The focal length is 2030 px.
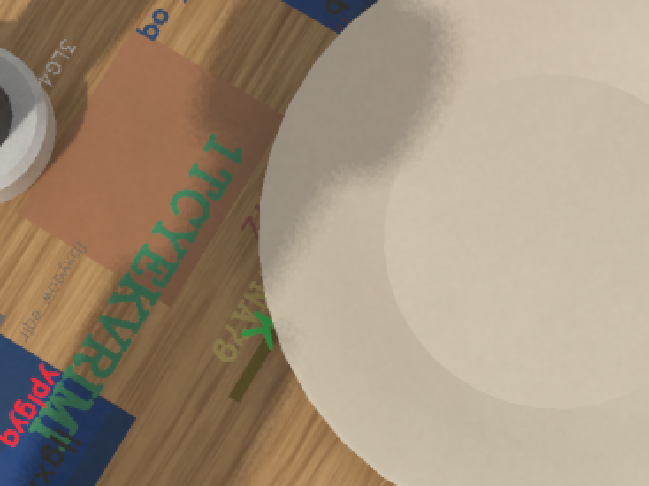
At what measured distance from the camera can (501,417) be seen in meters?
0.899

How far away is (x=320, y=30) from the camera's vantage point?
93.0 centimetres

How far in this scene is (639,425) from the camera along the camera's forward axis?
896mm

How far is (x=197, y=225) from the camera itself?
0.918m

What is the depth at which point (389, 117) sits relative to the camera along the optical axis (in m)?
0.915

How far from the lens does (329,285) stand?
900 millimetres

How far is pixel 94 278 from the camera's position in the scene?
3.003ft

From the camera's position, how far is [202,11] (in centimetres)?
93.2
